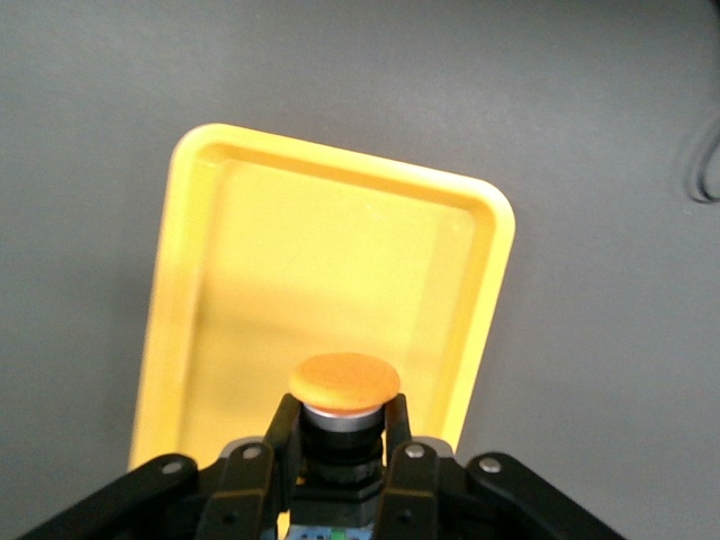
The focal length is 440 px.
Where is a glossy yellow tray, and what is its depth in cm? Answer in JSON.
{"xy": [300, 250], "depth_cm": 36.1}
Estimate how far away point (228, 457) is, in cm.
11.7
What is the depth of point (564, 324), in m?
0.363
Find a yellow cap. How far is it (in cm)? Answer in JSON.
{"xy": [339, 383], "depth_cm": 14.2}
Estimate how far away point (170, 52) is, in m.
0.345
